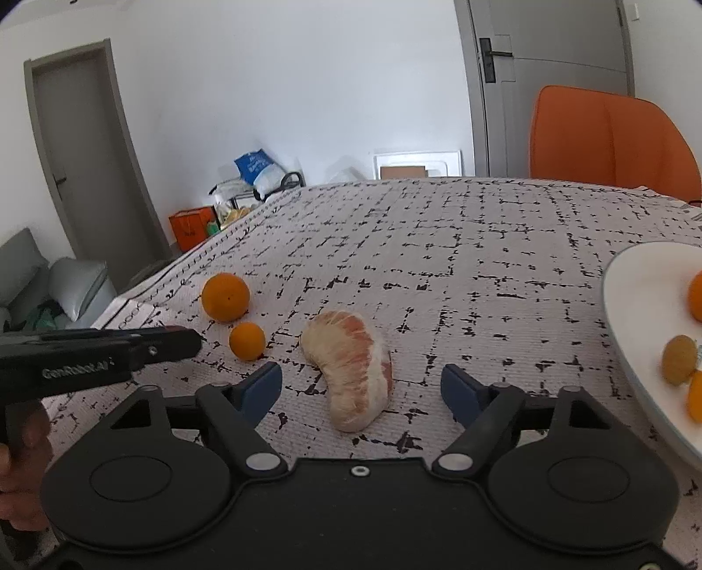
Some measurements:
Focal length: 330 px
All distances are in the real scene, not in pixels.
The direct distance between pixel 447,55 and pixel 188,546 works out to 1.73 meters.
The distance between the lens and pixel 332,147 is 1.72 meters.
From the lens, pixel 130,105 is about 1.88 meters away.
